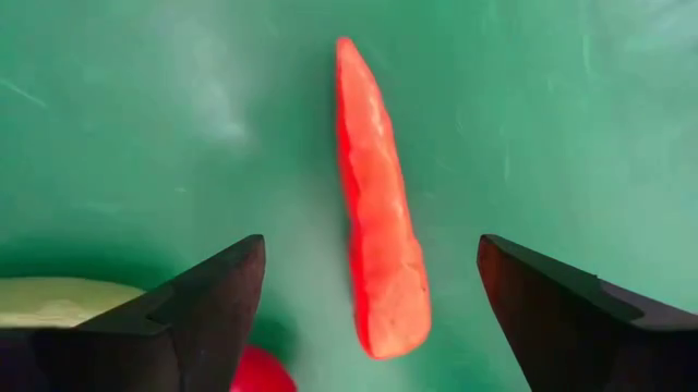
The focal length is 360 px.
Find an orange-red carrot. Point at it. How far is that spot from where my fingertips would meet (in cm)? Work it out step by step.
Where the fingertips would meet: at (382, 254), depth: about 10.9 cm
Orange-red carrot: at (375, 261), depth: about 15.5 cm
Ahead = object depth - fingertip depth = 15.5 - 10.9 = 4.6 cm
Right of the fingertips: about 0.1 cm
Down from the fingertips: about 1.1 cm
Straight-line distance = sqrt(ahead^2 + right^2 + down^2) = sqrt(4.6^2 + 0.1^2 + 1.1^2) = 4.7 cm
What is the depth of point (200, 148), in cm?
17.0
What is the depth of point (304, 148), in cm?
17.5
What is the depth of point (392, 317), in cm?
15.9
